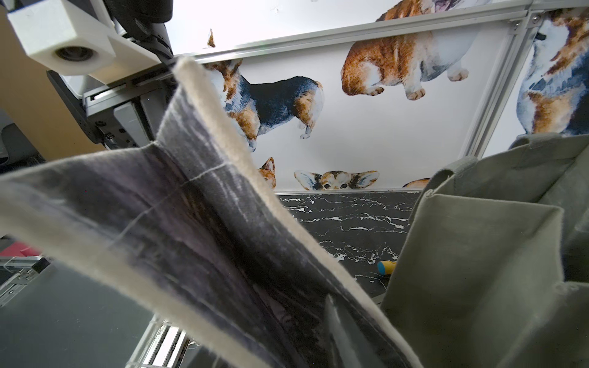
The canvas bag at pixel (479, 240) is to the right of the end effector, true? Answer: Yep.
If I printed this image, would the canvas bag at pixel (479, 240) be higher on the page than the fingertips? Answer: Yep.
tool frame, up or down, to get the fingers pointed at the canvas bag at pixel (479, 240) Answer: Down.
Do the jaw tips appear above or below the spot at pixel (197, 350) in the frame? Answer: Above.
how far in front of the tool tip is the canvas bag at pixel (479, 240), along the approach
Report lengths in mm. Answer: 103mm.
